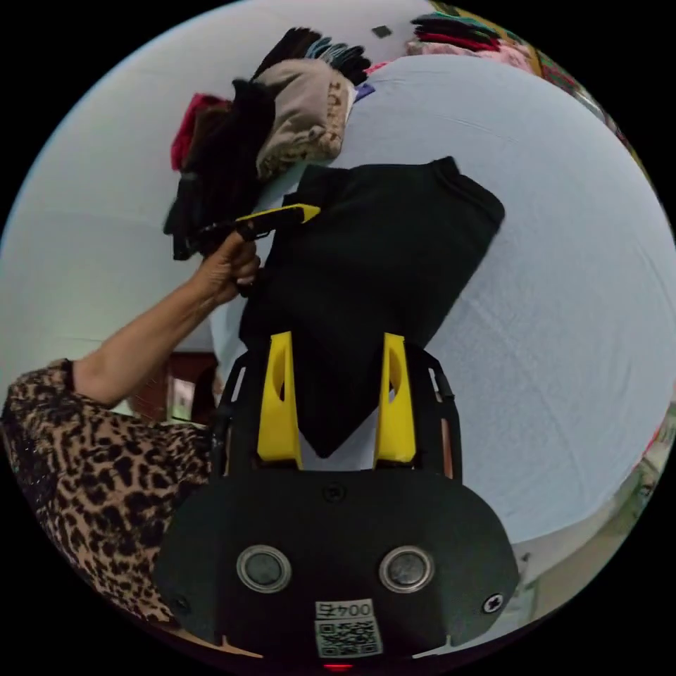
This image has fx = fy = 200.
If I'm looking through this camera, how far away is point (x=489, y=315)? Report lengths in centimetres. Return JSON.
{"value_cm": 12.1}

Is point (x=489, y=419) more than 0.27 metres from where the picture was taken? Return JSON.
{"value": false}

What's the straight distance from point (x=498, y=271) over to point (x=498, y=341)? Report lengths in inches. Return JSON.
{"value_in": 2.2}

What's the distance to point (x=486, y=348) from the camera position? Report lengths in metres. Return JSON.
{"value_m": 0.121}

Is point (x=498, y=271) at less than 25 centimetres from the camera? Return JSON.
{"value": true}

